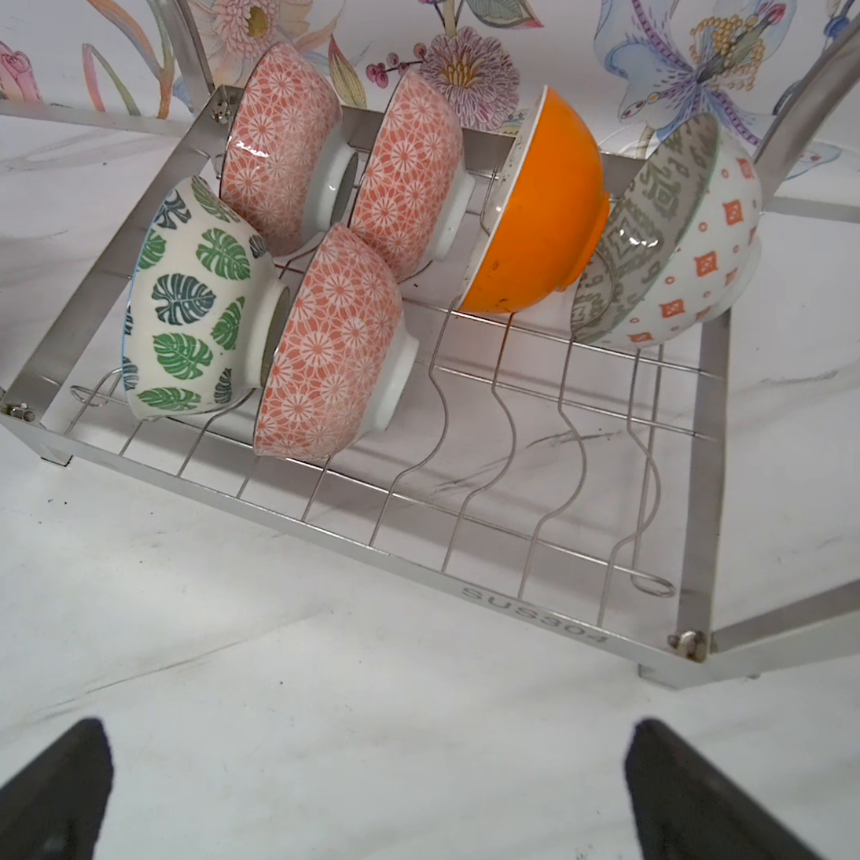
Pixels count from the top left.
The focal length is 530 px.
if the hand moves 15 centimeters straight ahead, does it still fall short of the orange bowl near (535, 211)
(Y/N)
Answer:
Y
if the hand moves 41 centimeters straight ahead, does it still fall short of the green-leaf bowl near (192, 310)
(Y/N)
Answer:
N
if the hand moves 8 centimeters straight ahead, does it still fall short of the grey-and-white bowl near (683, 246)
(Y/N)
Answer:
Y
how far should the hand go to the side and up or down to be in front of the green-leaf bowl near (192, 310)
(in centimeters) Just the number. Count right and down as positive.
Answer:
[-8, -4]
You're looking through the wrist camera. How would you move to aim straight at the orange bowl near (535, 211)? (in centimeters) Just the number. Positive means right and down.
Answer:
[8, -7]
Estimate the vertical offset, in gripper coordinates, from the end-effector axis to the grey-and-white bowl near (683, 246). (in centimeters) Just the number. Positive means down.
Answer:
-6
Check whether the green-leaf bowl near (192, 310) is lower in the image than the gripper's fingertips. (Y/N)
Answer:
N
